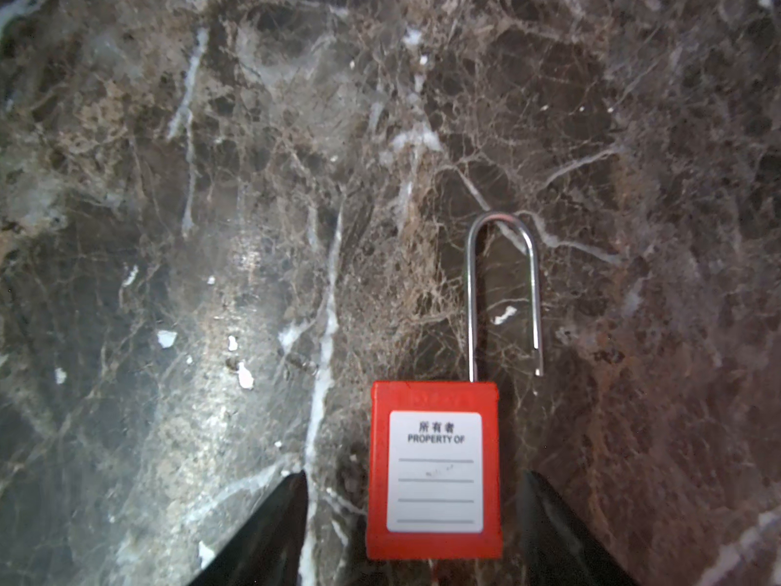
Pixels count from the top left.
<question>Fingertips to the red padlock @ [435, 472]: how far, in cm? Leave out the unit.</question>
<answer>0.9</answer>
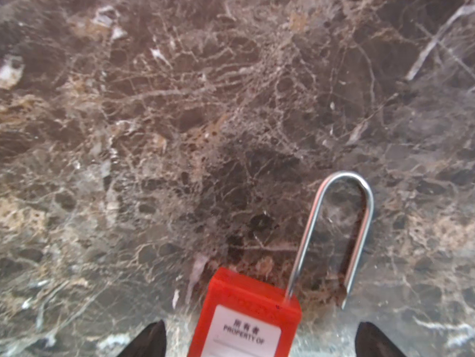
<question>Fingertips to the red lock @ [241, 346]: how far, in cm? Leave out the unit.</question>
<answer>0.8</answer>
